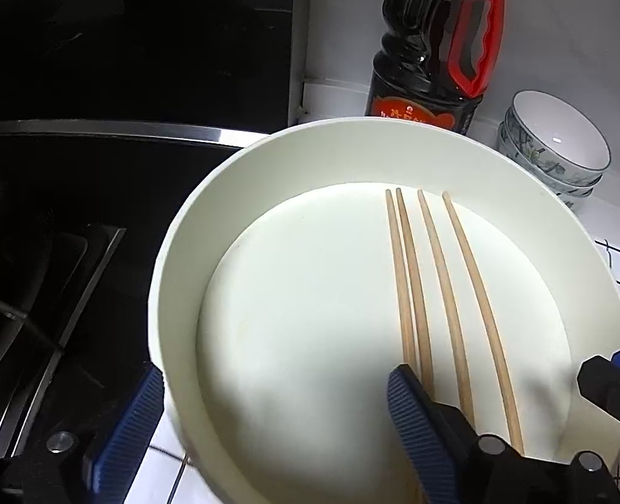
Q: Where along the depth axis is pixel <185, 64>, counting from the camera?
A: 12.0 in.
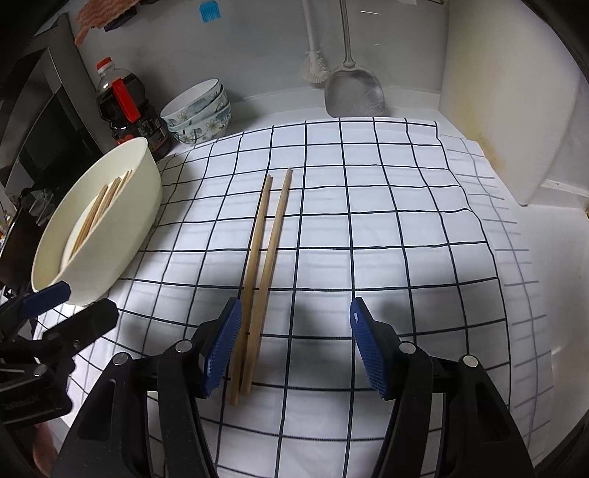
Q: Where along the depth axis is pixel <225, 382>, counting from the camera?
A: 5.7 in.
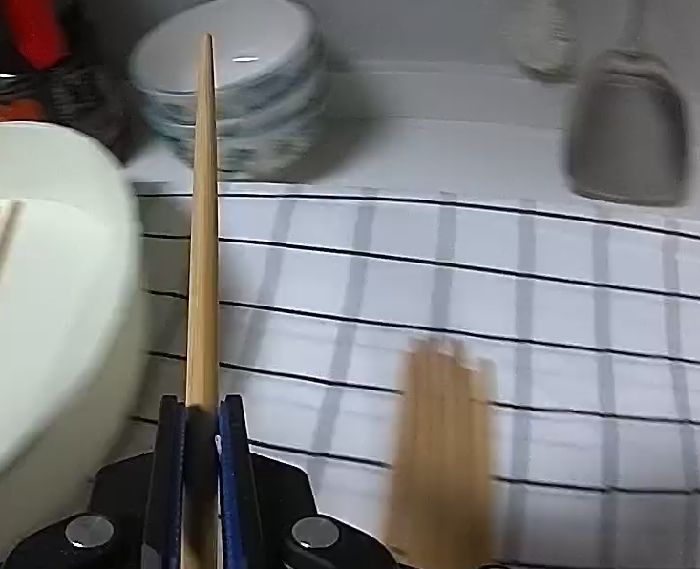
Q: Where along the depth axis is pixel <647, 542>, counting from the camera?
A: 9.0 in.
